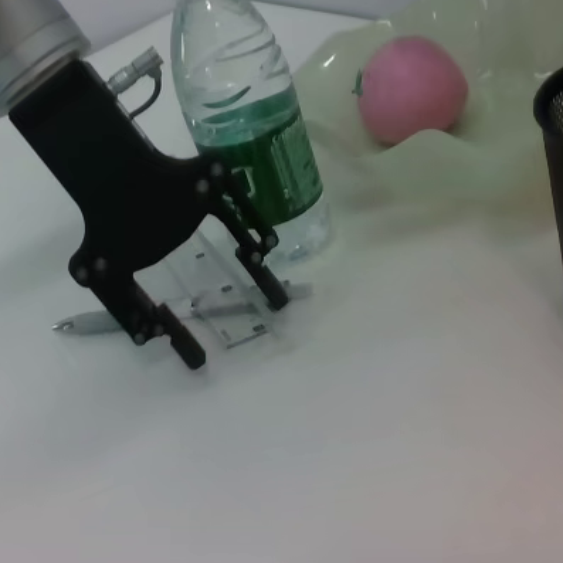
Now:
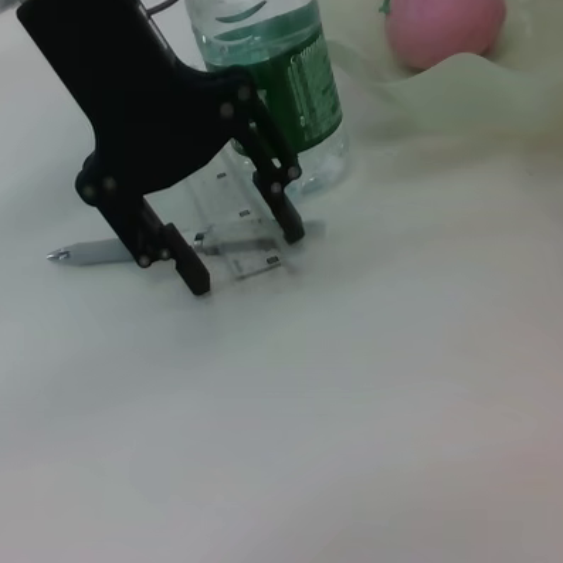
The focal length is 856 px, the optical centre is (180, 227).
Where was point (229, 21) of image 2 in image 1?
[215, 107]
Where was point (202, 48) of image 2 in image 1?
[191, 131]
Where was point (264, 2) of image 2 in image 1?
[248, 88]
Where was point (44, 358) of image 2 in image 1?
[52, 423]
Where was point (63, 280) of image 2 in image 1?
[66, 349]
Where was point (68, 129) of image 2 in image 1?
[66, 208]
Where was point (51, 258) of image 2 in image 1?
[55, 329]
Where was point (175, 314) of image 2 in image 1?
[174, 376]
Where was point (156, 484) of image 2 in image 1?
[163, 535]
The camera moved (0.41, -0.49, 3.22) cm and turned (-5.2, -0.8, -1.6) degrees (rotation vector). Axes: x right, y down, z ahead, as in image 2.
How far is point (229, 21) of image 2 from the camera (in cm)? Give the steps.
In image 1: (215, 107)
Lens distortion: small
Corrected for the turn = (215, 107) rotated by (5.2, 0.8, 1.6) degrees = (232, 28)
Disparity in y = 28 - 21 = 7 px, too small to triangulate
Estimated depth ≈ 39.2 cm
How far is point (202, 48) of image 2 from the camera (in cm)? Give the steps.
In image 1: (191, 131)
Lens distortion: small
Corrected for the turn = (191, 131) rotated by (5.2, 0.8, 1.6) degrees = (207, 52)
Disparity in x = 207 - 202 = 5 px, too small to triangulate
Estimated depth ≈ 41.5 cm
